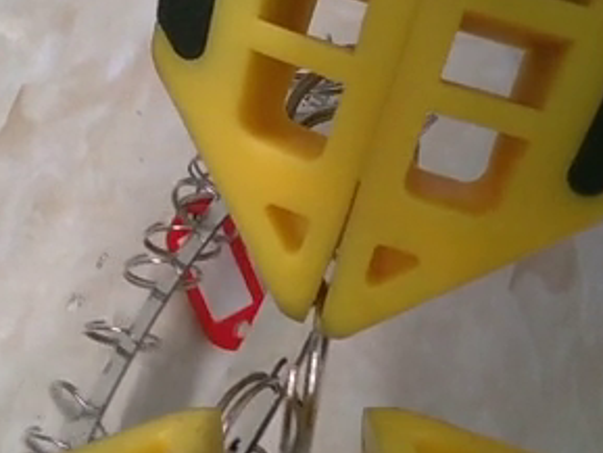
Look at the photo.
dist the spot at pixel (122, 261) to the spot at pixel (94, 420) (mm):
48
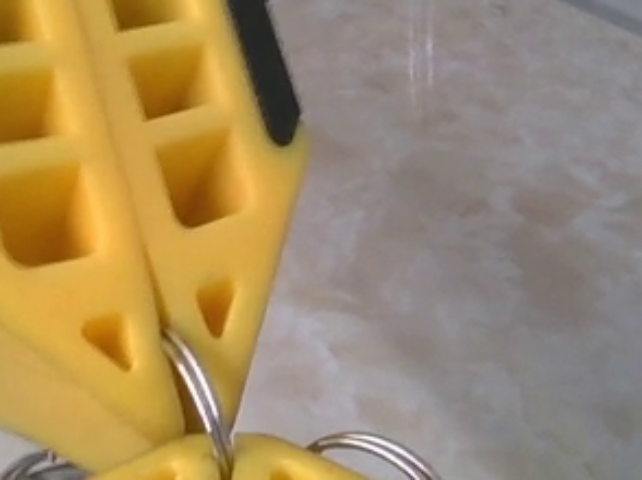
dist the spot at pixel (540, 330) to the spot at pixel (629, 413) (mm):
59
